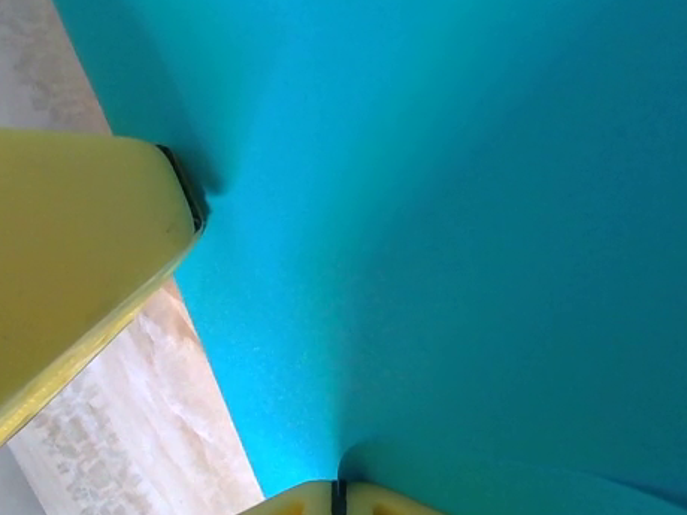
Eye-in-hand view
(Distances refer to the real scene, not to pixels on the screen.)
- Compute the norm of the vector from the point at (73, 20) to the point at (469, 373). Tell me briefly.
- 8.3 centimetres or so.
- Compute the norm of the vector from the point at (193, 97) to the point at (545, 459). Tell me briefly.
- 6.2 centimetres or so.
- Compute the norm of the vector from the point at (291, 21) to the point at (387, 317). Tell me briefly.
- 3.4 centimetres or so.
- Tell me if the point at (288, 473) is farther away than the point at (545, 459). Answer yes or no.
- Yes
- Which is the more faraway one, the point at (469, 373) or the point at (73, 20)? Tell me briefly.
- It would be the point at (73, 20).
- Could you estimate how far the point at (291, 21) is from the camera? Tell me briefly.
- Somewhere near 6.2 centimetres.
